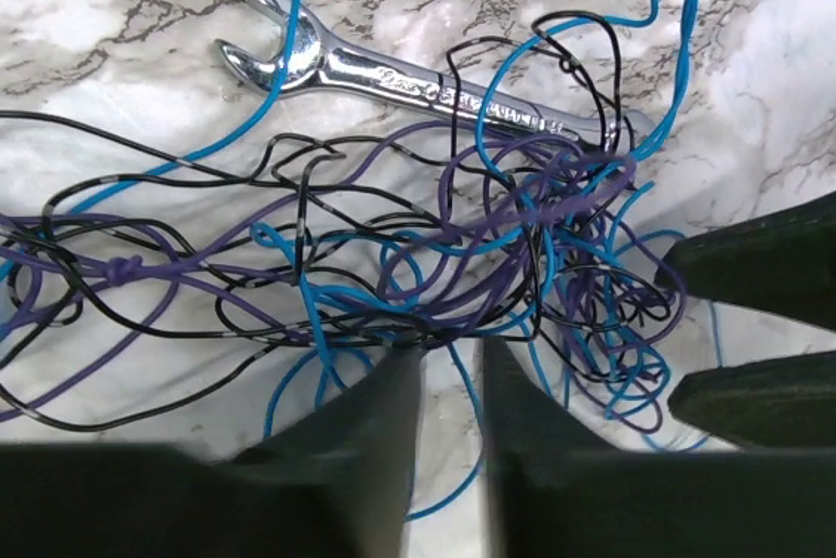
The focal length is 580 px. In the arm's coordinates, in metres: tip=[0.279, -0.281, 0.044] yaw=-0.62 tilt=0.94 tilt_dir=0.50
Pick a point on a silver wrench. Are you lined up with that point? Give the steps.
Silver wrench: pixel (323, 61)
Spot straight below the gripper: (407, 335)
Error right in the picture: about -0.026 m
Error up in the picture: about 0.075 m
Picture right, in the arm's axes = (cos(yaw), sin(yaw)) = (cos(-0.62), sin(-0.62)) = (0.814, -0.581)
Picture up, in the arm's axes = (-sin(yaw), cos(yaw)) = (0.581, 0.814)
Move = error right * picture right + error up * picture up = -0.026 * (0.814, -0.581) + 0.075 * (0.581, 0.814) = (0.022, 0.076) m
Target = tip + move = (0.279, -0.281) + (0.022, 0.076) = (0.301, -0.205) m
Distance to move = sqrt(0.022^2 + 0.076^2) = 0.079 m
Lined up (within 0.02 m)? 0.079 >= 0.02, so no
